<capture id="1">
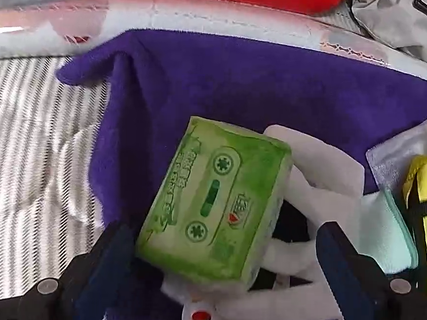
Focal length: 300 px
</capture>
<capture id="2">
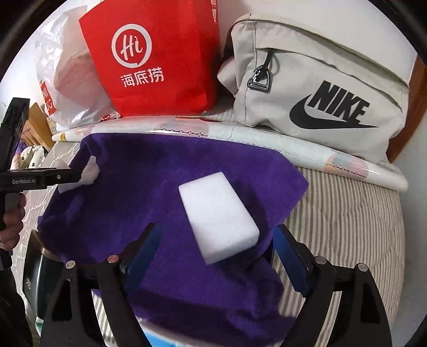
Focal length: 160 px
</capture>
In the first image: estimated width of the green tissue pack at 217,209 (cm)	5.4
